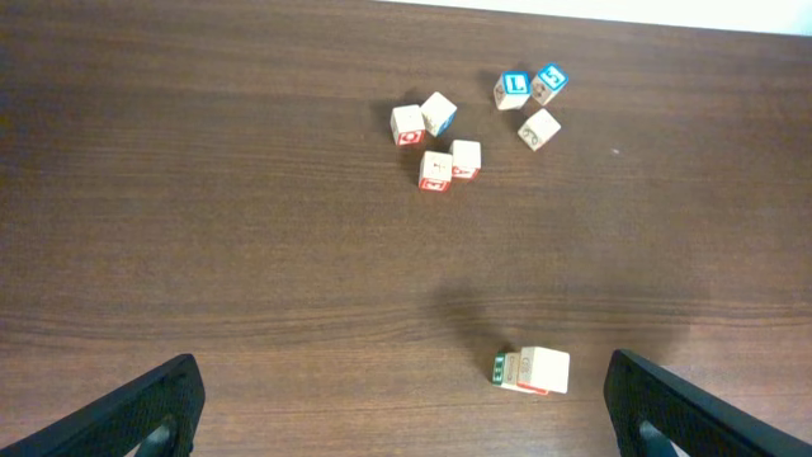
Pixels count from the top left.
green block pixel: <500, 368>
